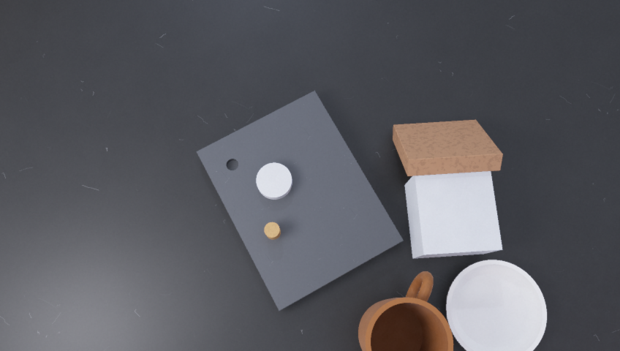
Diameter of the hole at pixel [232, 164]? 0.013 m
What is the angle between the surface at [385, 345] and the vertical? 90°
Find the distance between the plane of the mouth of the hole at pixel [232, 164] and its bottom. 0.007 m
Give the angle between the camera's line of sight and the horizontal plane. 77°
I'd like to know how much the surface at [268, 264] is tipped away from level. 0°
